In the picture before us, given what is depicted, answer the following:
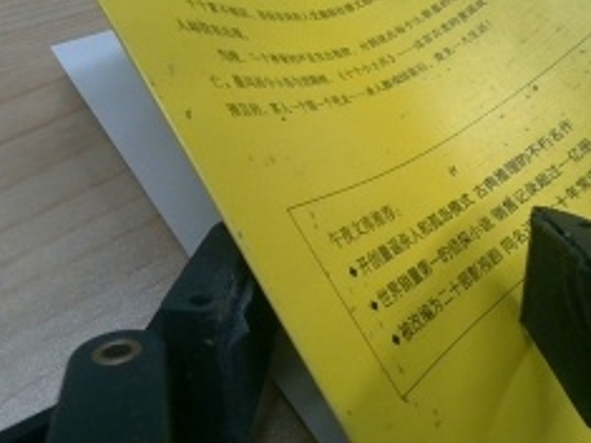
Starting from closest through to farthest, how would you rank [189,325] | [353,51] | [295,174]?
[189,325] → [295,174] → [353,51]

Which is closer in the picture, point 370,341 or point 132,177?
point 370,341

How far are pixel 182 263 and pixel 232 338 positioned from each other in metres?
0.05

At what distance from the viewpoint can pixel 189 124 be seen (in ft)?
0.28

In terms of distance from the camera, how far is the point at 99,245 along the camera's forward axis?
0.12 m

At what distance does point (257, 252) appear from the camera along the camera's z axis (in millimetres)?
80

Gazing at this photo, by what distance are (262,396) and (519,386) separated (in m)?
0.05

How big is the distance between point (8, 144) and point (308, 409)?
0.09 meters

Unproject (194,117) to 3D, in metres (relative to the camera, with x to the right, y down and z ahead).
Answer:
(-0.015, -0.016, 0.087)

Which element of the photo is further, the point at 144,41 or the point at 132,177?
the point at 132,177

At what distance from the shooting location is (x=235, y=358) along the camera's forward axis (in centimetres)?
7.3

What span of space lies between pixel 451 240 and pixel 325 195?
0.98 inches

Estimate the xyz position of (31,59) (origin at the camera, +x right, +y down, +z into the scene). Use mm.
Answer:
(-65, -40, 140)

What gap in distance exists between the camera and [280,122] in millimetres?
95

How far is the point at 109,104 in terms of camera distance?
137mm

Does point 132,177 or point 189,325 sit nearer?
point 189,325

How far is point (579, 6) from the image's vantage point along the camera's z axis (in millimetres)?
128

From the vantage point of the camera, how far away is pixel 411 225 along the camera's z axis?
0.10 m

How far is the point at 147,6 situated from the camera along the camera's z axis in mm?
94

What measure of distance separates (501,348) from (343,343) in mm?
30

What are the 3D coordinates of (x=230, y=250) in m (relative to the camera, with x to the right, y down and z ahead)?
(-0.010, 0.004, 0.085)

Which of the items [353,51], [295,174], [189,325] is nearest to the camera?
[189,325]

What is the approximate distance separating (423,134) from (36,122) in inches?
3.52
